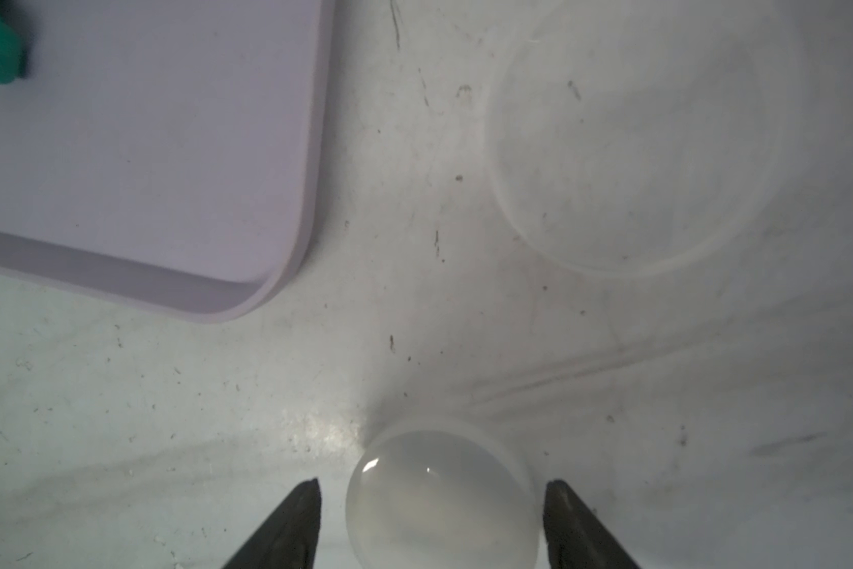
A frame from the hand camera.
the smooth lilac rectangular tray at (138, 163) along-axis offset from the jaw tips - 5.7 centimetres.
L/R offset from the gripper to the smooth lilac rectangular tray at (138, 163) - 9.9 centimetres left.
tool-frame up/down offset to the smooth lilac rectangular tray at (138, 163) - 7.6 centimetres up.
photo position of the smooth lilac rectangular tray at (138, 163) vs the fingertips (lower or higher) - Higher.
